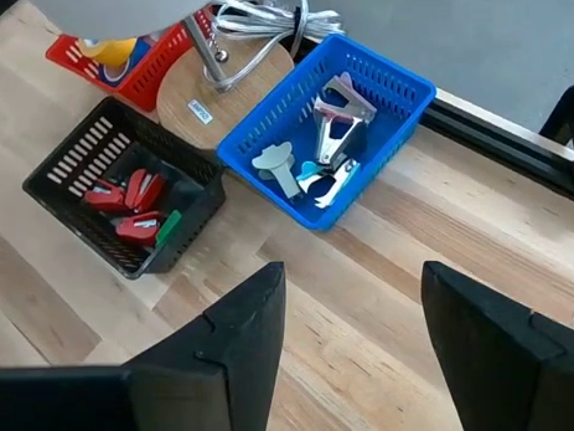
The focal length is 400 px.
[request] Fingertips to the black basket at pixel (117, 144), what's the distance? Answer in metres. Digits only.
[reply] 0.363
[request] What's the straight-line gap from fingertip to the blue basket at pixel (279, 122)? Answer in metres. Digits only.
[reply] 0.274
